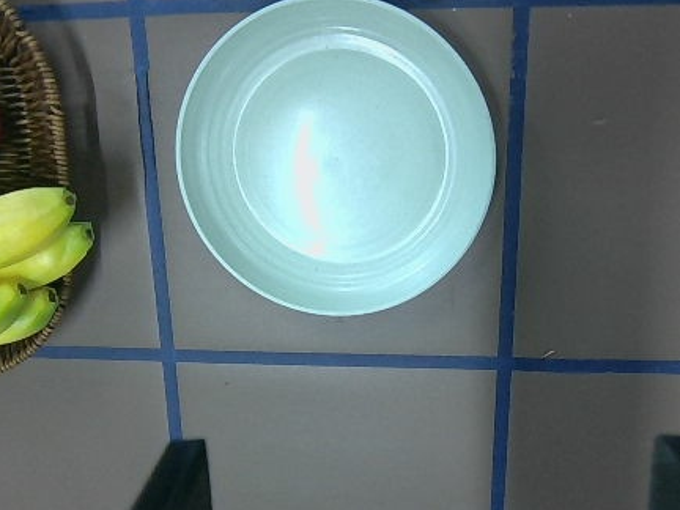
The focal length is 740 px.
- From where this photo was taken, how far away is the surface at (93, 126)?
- In this image, the depth of the surface at (93, 126) is roughly 49.8 cm.
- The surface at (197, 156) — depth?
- The estimated depth of the surface at (197, 156) from the camera is 47.4 cm.
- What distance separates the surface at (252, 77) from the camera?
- The estimated depth of the surface at (252, 77) from the camera is 46.2 cm.
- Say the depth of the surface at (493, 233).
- The distance between the camera and the surface at (493, 233) comes out to 47.8 cm.
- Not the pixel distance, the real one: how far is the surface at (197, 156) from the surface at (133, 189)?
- A straight line from the surface at (197, 156) to the surface at (133, 189) would be 6.1 cm long.
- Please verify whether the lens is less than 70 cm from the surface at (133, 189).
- yes
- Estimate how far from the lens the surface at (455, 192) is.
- From the lens, the surface at (455, 192) is about 46.2 cm away.
